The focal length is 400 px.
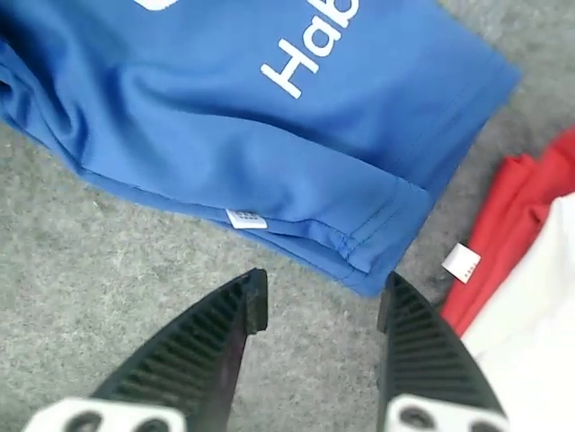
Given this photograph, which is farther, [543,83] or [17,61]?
[543,83]

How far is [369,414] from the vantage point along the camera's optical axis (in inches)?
9.62

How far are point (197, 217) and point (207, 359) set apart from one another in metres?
0.118

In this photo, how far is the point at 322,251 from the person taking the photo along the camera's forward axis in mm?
197

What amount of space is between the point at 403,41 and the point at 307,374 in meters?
0.179

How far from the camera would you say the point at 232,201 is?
0.567 feet

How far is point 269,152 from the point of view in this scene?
0.544ft

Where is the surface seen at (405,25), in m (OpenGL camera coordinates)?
(0.045, 0.079, -0.168)

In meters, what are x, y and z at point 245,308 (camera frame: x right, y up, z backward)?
(-0.014, -0.026, -0.117)

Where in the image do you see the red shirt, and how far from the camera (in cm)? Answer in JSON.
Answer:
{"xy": [512, 224], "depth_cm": 18.6}

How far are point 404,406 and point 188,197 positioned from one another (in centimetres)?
12.5

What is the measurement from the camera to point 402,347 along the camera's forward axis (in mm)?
95

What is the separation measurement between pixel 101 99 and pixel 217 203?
6.2 centimetres

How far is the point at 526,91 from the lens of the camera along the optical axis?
0.192 m

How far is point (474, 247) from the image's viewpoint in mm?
199

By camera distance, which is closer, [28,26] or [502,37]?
[28,26]

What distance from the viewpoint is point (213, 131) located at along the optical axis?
163 millimetres
